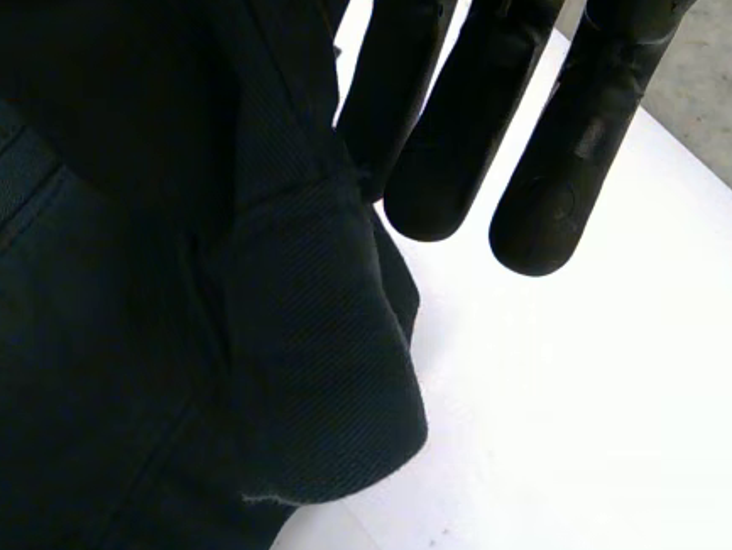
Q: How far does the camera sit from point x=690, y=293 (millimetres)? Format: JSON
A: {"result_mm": 432}
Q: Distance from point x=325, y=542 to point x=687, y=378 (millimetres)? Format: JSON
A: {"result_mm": 239}
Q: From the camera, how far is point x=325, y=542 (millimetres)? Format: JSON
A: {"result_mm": 191}
